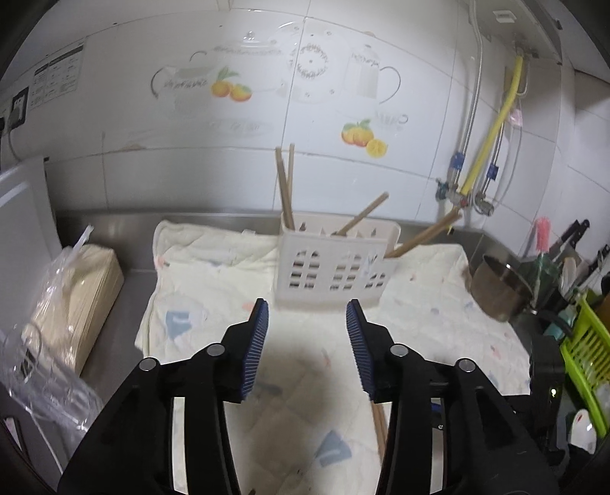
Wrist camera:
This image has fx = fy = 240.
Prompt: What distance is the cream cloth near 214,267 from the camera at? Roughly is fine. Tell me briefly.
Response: Somewhere near 15 inches.

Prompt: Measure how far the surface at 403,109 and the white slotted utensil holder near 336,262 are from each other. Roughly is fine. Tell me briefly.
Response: About 13 inches.

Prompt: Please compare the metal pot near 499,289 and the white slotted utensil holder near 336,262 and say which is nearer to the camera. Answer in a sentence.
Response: It's the white slotted utensil holder.

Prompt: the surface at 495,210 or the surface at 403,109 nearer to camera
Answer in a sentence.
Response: The surface at 403,109 is closest.

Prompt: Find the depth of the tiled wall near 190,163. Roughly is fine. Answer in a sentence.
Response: It's 13 inches away.

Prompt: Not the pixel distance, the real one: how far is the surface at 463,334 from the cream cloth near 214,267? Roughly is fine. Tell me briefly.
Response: 19 inches or so.

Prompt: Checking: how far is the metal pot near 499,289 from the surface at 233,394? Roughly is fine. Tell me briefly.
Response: Somewhere around 22 inches.

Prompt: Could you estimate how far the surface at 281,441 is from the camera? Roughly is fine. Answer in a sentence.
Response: It's about 7 inches away.

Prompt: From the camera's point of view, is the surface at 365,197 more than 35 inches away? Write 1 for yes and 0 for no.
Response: 0

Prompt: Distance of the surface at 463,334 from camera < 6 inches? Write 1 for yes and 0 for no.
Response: 0

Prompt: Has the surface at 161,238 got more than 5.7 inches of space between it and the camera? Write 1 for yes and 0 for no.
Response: 1

